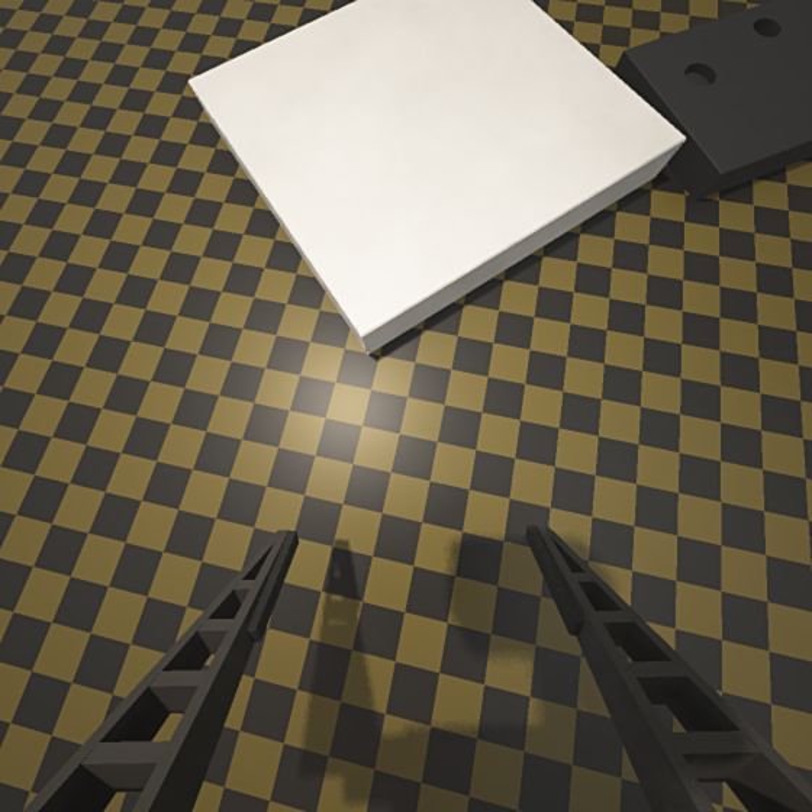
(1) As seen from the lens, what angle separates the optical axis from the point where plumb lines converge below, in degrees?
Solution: 12
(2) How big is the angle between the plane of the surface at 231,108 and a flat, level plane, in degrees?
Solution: 0
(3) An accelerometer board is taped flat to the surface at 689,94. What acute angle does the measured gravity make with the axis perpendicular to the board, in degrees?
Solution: 0
